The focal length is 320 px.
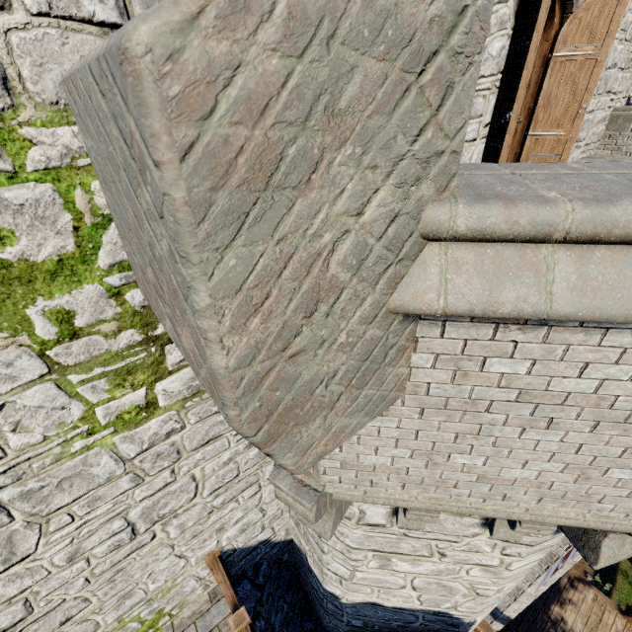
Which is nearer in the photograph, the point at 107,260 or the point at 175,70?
the point at 175,70

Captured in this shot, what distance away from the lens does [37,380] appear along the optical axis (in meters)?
2.57

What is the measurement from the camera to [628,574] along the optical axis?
42.7ft

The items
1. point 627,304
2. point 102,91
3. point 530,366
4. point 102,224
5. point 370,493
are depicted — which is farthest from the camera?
point 370,493

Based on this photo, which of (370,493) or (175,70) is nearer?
(175,70)

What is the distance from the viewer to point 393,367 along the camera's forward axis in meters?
1.81

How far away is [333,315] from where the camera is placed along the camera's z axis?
1260mm

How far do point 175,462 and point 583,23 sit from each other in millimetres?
8897

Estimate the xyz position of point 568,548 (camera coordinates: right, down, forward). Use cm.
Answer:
(461, 425, 578)

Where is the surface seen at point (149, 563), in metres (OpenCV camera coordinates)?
(-2.34, 3.47, 4.44)

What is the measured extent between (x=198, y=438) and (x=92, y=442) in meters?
1.18

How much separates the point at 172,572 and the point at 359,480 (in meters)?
4.19

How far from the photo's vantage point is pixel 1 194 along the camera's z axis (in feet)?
6.55

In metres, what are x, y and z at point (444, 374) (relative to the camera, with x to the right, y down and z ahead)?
(0.80, 0.36, 1.95)

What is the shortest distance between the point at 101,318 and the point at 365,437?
2388mm

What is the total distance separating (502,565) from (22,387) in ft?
20.0

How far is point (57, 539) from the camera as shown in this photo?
3.35m

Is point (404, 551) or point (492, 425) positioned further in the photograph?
point (404, 551)

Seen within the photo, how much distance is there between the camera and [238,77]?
70 cm

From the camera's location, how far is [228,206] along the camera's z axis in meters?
0.81

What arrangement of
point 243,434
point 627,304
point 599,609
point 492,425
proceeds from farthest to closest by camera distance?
1. point 599,609
2. point 492,425
3. point 627,304
4. point 243,434

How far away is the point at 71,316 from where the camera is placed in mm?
2527

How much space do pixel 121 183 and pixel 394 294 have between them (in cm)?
117
